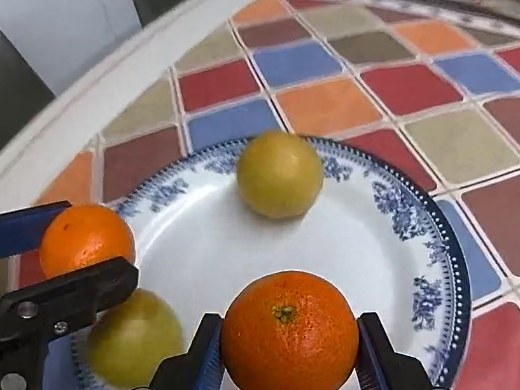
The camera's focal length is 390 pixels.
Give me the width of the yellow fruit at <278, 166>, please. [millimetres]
Just about 46 mm.
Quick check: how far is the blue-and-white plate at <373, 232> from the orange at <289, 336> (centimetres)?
Estimated: 13 cm.
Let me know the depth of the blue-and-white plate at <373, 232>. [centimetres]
21 cm from the camera.
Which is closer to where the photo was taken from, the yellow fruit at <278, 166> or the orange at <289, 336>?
The orange, I think.
